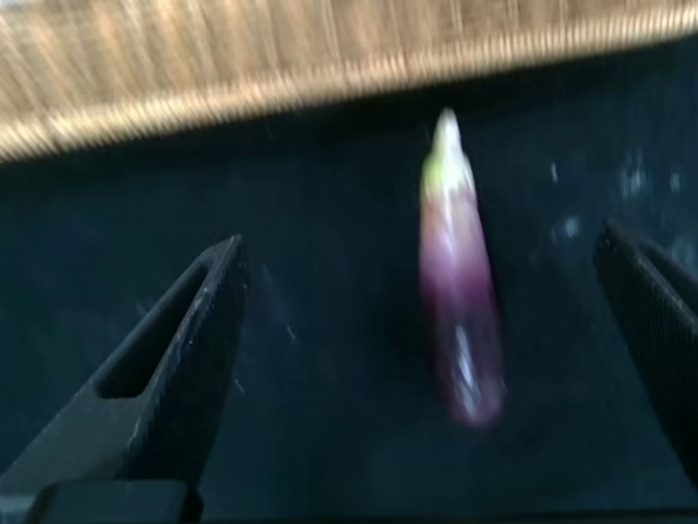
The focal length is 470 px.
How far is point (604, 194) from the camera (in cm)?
27.5
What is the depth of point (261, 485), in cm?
30.6
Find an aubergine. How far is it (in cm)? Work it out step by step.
Pixel: (458, 293)
Edge pixels: (421, 276), (489, 263)
Span in the image = √((489 - 421)² + (276 - 263)²) = 69 px
Actual span ≈ 3.6 cm
Depth = focal length · actual span / span in the image = 470 · 3.6 / 69 = 24.5 cm
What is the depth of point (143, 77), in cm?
21.7
